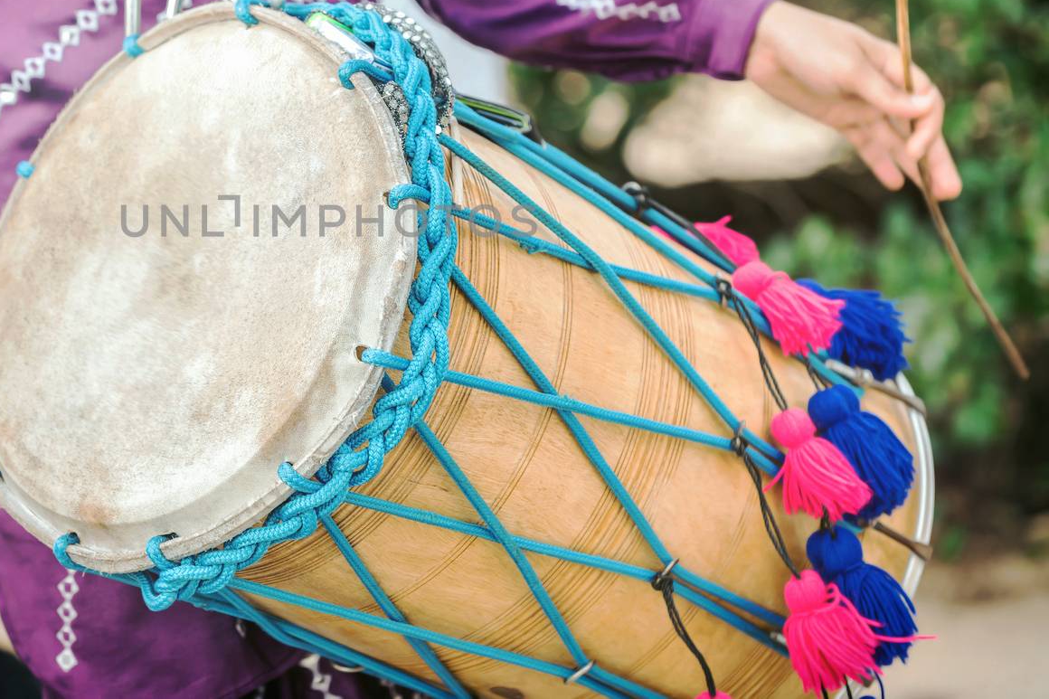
physical length of the blue tassel seen at (865, 590): 3.8 inches
